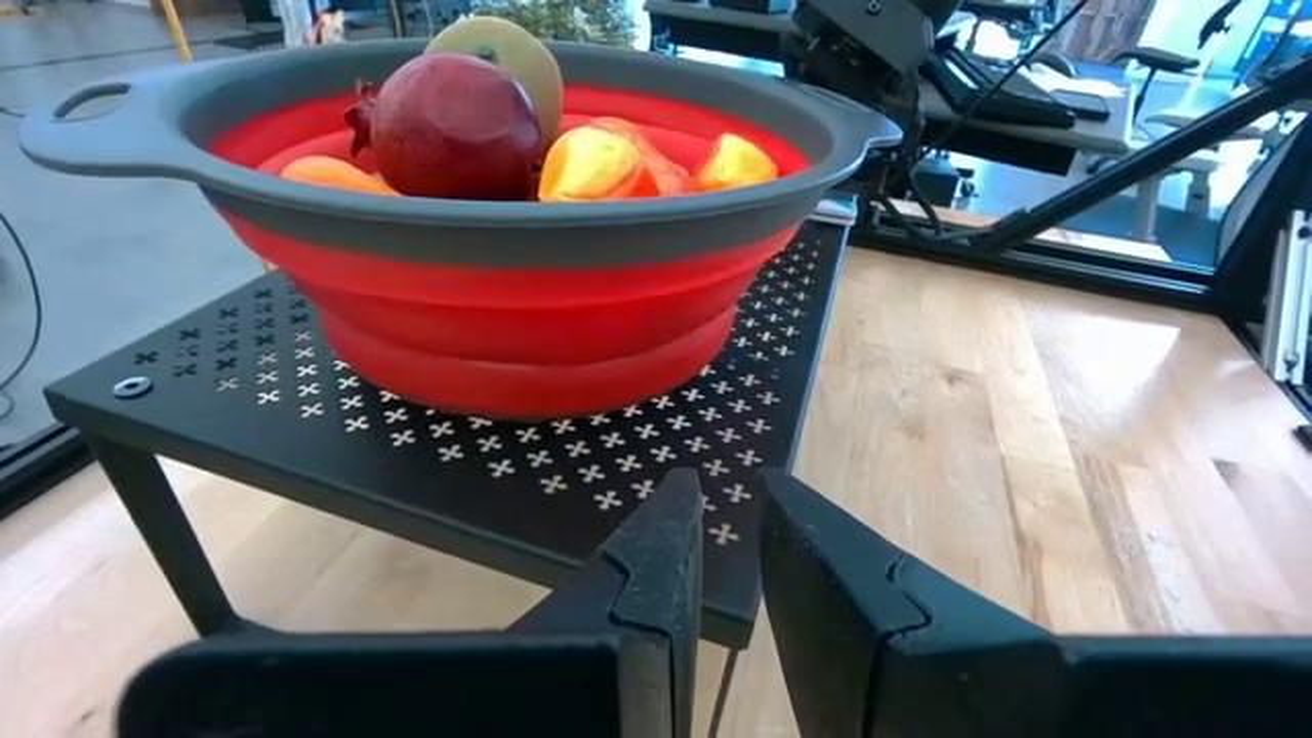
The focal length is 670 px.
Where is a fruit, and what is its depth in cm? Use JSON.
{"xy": [443, 124], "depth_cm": 17.5}
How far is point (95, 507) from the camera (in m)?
0.330
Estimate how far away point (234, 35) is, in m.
4.097
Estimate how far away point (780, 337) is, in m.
0.251
